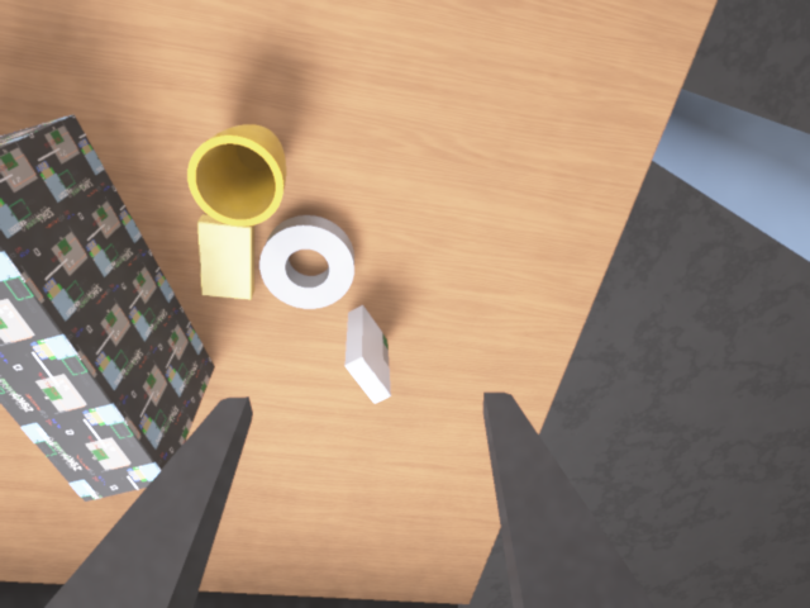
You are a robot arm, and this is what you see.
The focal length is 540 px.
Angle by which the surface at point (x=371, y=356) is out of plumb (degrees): 0
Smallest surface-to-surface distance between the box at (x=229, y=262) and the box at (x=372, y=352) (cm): 7.4
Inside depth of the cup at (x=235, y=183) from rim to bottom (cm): 6.5
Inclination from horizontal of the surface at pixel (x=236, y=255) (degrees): 0
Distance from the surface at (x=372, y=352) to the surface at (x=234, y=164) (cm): 16.0
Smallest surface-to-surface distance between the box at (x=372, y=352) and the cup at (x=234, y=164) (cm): 11.3
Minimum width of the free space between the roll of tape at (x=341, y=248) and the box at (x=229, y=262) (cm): 0.7
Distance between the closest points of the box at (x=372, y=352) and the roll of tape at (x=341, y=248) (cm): 2.2
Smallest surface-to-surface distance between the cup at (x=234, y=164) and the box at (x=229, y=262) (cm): 2.9
